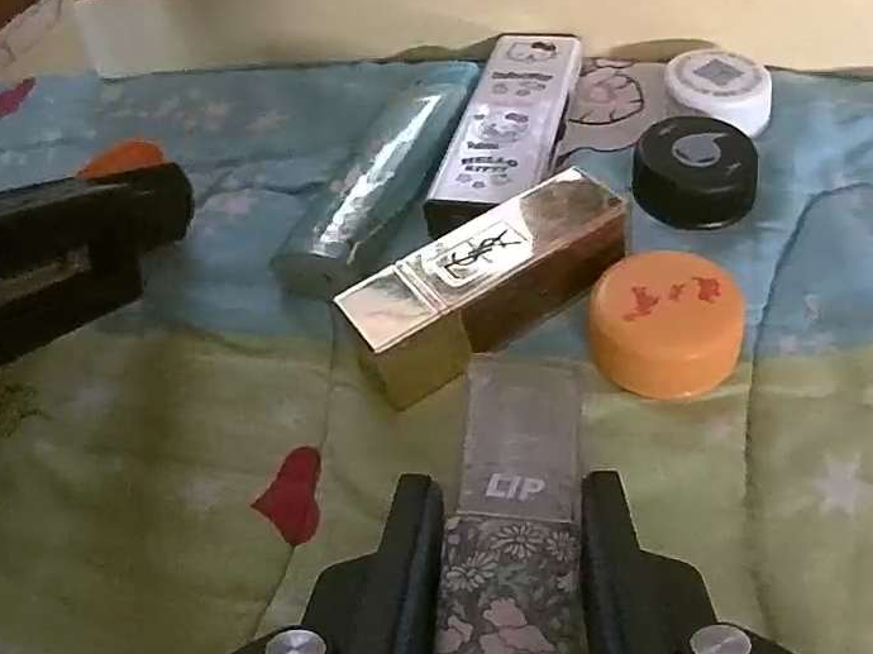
What does the gold box measure across? Answer in cm.

2.4

From the image, estimate how long the gold box really is. Answer in cm.

6.0

Wider than 5 centimeters? I mean the orange lid at column 666, row 323.

no

